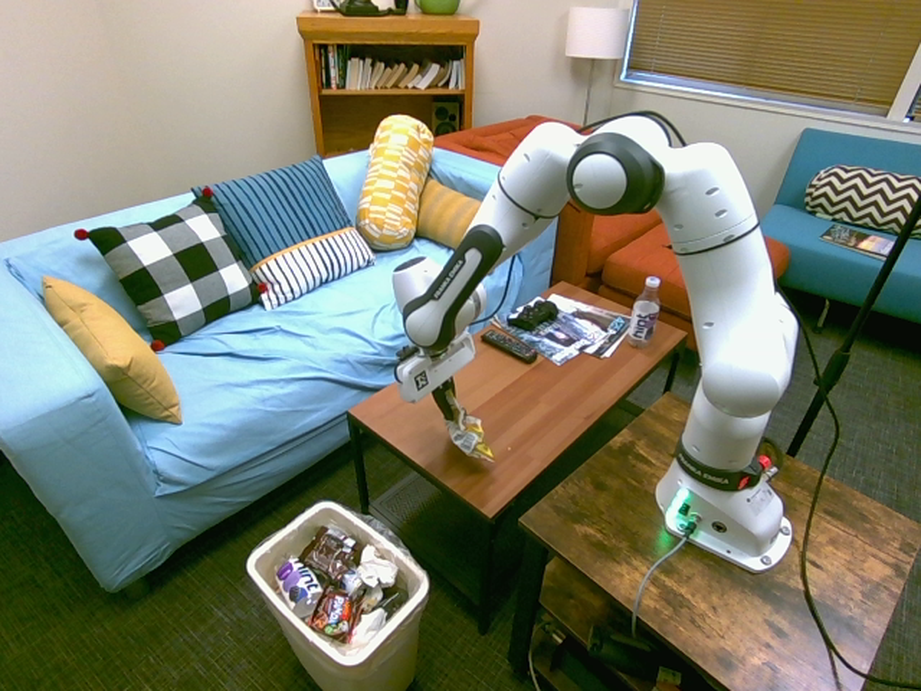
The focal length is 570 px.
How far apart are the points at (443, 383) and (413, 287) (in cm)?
22.6
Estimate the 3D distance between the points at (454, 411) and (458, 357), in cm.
11.4
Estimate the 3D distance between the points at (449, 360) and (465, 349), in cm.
5.1
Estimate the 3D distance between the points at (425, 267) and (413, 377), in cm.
21.2
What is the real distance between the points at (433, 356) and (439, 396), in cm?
9.9
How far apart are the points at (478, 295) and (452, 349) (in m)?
0.176
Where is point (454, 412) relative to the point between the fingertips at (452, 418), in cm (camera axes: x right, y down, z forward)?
0.3, -1.4, -1.2
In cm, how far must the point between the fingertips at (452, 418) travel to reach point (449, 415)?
2.1
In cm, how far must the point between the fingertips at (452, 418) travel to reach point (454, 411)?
2.2
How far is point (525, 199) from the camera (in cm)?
83.1
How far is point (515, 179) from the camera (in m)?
0.828
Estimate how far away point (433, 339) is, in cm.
95.8
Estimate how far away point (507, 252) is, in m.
0.880
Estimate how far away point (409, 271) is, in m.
1.037
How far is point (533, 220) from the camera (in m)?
0.861
